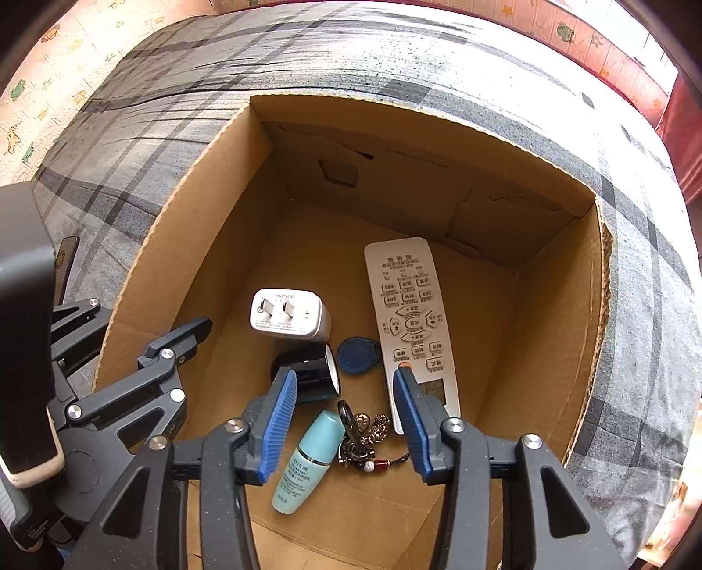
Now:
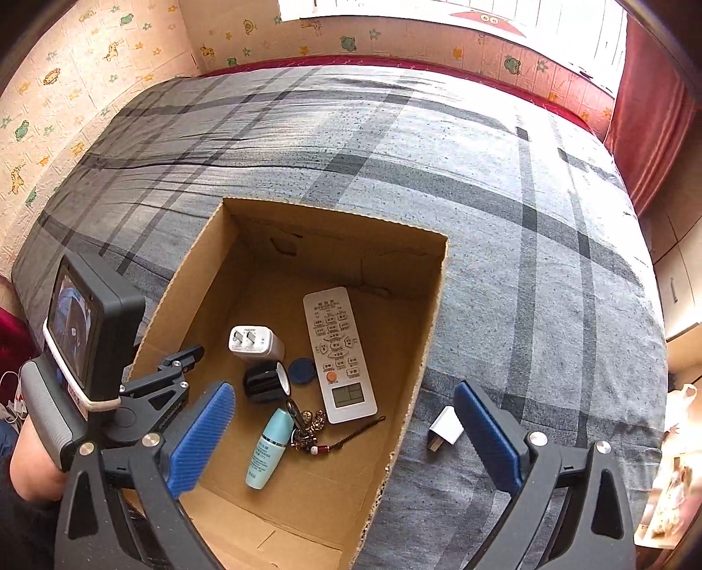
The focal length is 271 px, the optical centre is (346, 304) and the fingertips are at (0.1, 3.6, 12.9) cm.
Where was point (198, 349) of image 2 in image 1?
[203, 323]
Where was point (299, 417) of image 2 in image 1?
[353, 424]
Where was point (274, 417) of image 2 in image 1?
[317, 425]
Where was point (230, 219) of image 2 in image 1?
[259, 128]
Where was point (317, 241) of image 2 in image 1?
[393, 167]
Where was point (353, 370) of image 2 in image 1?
[436, 361]
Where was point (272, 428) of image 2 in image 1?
[313, 441]
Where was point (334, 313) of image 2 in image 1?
[412, 275]
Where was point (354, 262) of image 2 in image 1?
[445, 205]
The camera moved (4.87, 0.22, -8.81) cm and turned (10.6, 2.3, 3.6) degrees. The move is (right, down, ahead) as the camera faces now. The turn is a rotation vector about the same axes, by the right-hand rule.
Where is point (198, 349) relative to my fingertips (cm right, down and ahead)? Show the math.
Match in image 1: (203, 323)
Lens distortion: too large to triangulate
Depth ~ 23.6 cm
Right of the camera ~ -14.5 cm
Down from the camera ~ 4.4 cm
From the fingertips = (right, down, depth) - fingertips = (-14.5, 4.4, 23.6) - (0.1, 3.6, 12.9) = (-14.6, 0.8, 10.7) cm
Between the fingers? no
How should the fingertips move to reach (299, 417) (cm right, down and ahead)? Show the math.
Match in image 1: (353, 424)
Lens distortion: small
With the camera's turn undone = (353, 424) rotated by (-10.6, -2.3, -3.6) degrees = (352, 490)
Shift in y = 490 - 417 = 73 px
Pixels from centre = 490 - 304 = 186 px
Depth = (focal length * move down - pixels from centre * move ahead) / shift = (271 * 0.22 - 186 * (-8.81)) / 73 = (59.62 - (-1638.66)) / 73 = 1698.28 / 73 = 23.3 cm
Right of the camera ~ -4.3 cm
Down from the camera ~ 10.5 cm
From the fingertips = (right, down, depth) - fingertips = (-4.3, 10.5, 23.3) - (0.1, 3.6, 12.9) = (-4.4, 6.9, 10.4) cm
Between the fingers? no
